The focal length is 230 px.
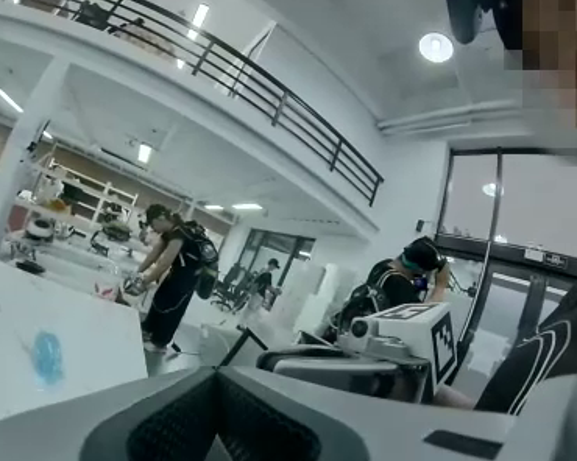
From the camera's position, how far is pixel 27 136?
1331 mm

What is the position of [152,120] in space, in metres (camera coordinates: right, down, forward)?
(-1.931, -1.730, 2.996)

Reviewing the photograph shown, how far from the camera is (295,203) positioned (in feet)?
15.297

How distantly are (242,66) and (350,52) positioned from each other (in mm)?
2307

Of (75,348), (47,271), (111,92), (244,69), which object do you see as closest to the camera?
(75,348)

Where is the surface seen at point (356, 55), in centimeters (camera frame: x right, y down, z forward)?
(144.6, -325.8, 411.1)

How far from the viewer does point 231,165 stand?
3915mm

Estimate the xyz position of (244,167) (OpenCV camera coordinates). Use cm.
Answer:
(-68.2, -103.1, 374.9)

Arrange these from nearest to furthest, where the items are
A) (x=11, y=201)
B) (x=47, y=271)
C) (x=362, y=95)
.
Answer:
(x=11, y=201) < (x=47, y=271) < (x=362, y=95)

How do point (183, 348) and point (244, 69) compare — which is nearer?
point (183, 348)

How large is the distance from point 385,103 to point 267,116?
296.8 centimetres

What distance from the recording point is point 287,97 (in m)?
3.480

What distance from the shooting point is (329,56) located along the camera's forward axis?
3.930 metres

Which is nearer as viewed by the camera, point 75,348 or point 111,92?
point 75,348

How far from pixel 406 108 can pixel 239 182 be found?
383.3 centimetres

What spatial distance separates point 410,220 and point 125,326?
4.540m

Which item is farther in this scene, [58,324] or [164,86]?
[164,86]

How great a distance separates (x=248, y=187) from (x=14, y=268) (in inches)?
170.56

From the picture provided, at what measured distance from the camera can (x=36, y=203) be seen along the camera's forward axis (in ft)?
5.419

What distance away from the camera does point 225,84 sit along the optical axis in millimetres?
2834

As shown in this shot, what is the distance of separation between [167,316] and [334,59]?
4.854 meters

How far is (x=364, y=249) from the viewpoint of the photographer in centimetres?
463.2

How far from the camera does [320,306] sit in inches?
163.55
